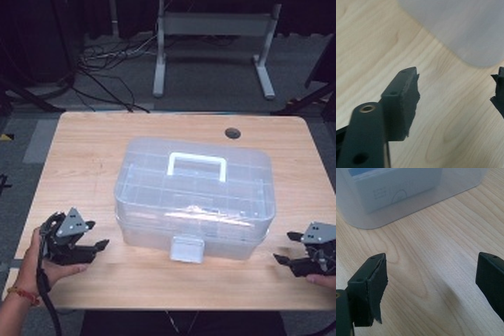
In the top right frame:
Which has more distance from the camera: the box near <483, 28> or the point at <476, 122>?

box near <483, 28>

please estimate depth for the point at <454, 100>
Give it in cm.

15.0

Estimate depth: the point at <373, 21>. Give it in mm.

222

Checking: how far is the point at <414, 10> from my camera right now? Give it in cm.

21.7

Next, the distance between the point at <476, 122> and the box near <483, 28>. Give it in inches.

4.4

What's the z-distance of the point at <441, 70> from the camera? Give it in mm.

167

